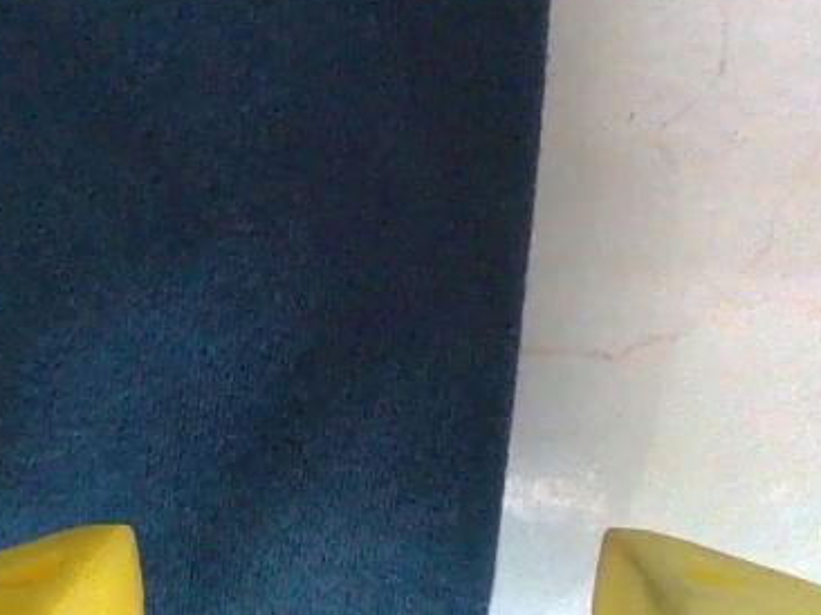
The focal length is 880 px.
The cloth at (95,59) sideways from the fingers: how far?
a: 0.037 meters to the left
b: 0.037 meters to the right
a
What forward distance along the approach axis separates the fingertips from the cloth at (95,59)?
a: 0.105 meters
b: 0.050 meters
b
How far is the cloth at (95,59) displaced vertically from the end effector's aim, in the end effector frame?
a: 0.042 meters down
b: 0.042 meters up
b
